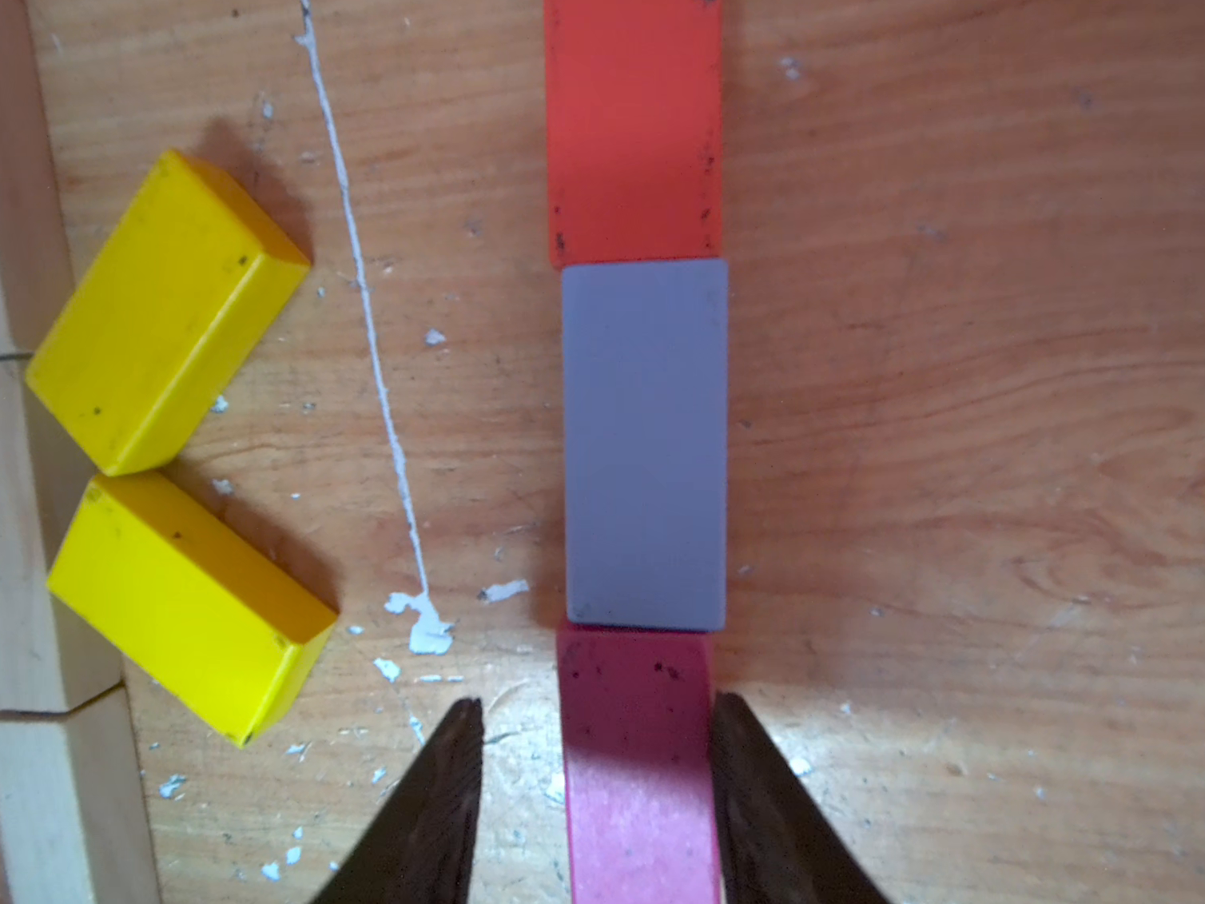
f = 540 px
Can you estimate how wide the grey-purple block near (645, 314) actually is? The width of the grey-purple block near (645, 314) is 1.1 inches.
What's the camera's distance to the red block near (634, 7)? From the lens, the red block near (634, 7) is about 3.5 inches away.
